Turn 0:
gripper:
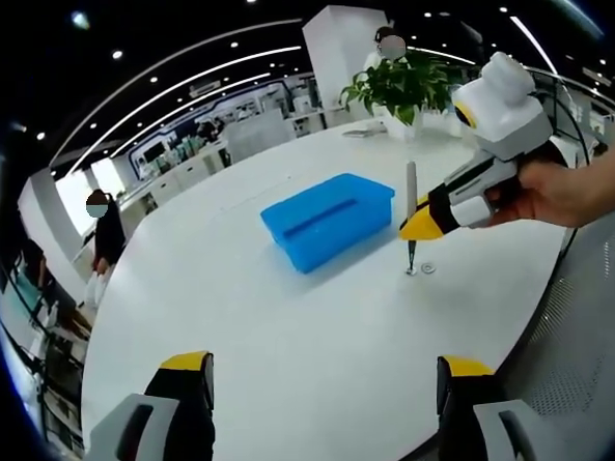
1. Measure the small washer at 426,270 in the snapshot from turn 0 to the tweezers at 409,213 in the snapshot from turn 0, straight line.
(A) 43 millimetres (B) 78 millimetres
B
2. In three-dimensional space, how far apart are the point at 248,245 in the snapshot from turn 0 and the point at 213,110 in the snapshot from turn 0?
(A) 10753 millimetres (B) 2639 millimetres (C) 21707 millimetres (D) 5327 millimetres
D
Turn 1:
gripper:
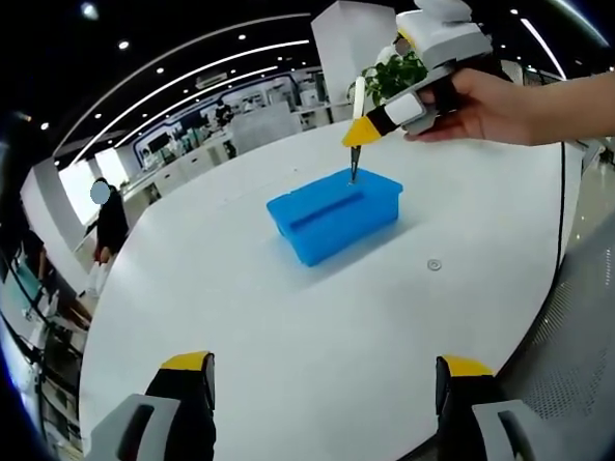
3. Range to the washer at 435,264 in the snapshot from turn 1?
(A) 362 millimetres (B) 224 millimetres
B
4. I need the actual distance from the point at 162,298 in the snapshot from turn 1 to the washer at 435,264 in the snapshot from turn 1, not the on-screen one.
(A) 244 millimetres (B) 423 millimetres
B
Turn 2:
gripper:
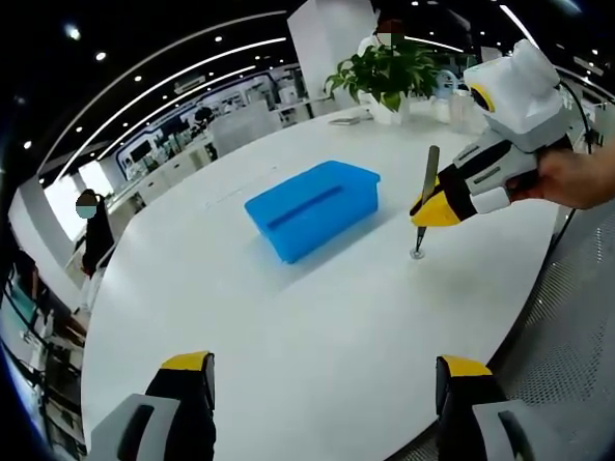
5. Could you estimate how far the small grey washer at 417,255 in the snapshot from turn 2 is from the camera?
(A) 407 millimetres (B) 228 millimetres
B
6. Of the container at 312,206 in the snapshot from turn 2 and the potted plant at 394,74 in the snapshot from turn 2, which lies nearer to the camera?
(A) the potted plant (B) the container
B
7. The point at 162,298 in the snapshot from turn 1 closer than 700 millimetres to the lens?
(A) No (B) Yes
B
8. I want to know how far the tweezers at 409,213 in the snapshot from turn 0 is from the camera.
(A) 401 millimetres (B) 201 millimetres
B
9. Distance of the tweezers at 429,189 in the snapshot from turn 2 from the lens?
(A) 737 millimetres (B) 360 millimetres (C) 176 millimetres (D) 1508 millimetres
C
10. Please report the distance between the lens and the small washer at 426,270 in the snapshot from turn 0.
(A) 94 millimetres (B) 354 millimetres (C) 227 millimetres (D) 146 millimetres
C
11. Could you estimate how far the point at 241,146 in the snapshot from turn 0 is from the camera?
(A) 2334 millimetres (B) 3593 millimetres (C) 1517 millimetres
C
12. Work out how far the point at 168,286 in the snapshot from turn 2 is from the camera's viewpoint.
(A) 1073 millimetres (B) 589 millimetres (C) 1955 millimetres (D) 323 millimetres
D
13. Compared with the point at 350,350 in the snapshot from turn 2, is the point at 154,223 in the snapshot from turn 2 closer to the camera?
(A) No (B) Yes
A
